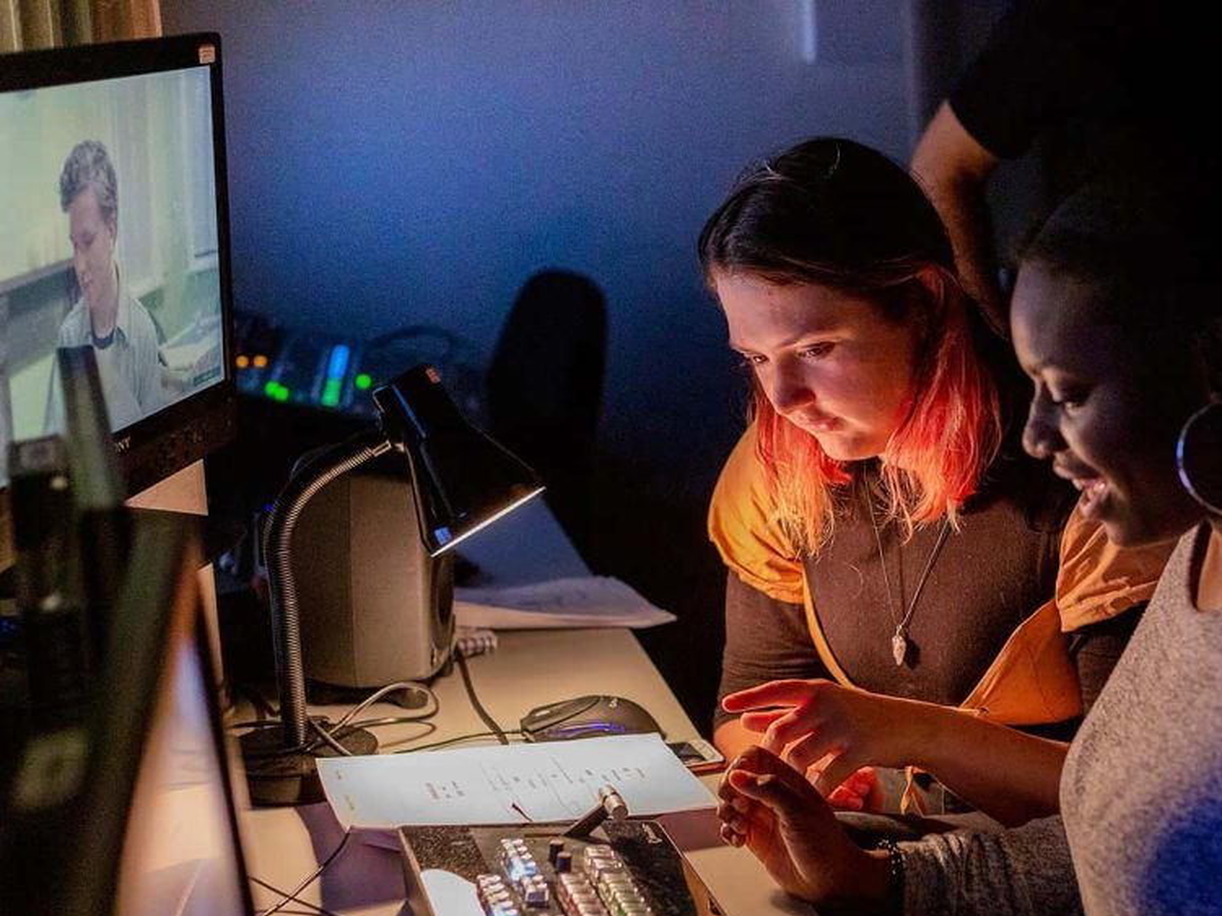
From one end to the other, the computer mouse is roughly 0.10 meters.
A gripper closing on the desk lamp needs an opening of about 0.12 meters.
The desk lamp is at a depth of 1.97 meters.
